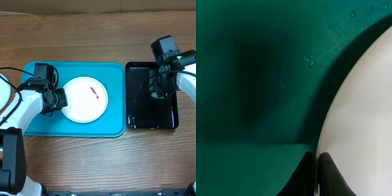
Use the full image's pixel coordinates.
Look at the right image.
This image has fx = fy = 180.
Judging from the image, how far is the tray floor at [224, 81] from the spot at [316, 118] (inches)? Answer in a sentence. From the tray floor at [224, 81] to the spot at [316, 118] it is 2.2 inches.
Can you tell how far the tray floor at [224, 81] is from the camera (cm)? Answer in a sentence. The range from the camera to the tray floor at [224, 81] is 10.2 centimeters.
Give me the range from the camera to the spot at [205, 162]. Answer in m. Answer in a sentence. The depth of the spot at [205, 162] is 0.111 meters.
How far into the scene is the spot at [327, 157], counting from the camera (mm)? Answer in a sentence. The distance between the lens and the spot at [327, 157] is 84 millimeters.
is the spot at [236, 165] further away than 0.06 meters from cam Yep
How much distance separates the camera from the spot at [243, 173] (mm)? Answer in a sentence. The z-distance from the camera to the spot at [243, 173] is 114 millimeters.
